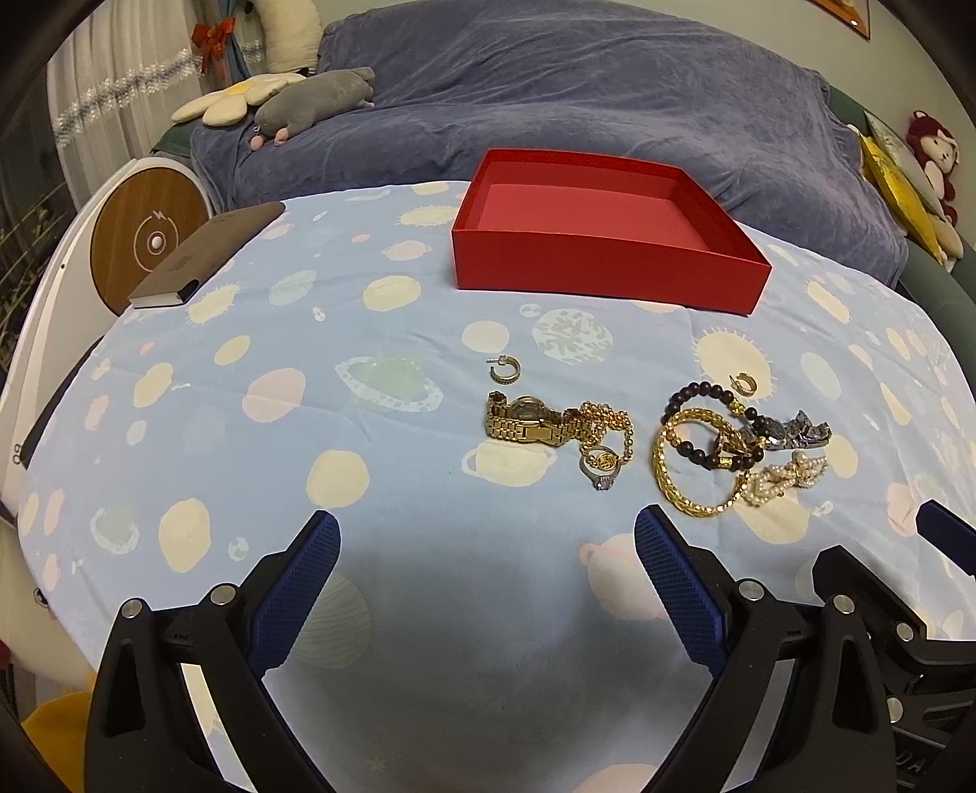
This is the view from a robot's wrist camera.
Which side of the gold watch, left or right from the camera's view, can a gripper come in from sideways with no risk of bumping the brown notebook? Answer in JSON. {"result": "right"}
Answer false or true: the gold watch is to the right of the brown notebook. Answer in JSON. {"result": "true"}
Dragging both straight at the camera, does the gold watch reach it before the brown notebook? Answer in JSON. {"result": "yes"}
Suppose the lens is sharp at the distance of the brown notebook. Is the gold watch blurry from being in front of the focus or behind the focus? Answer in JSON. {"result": "in front of the focus"}
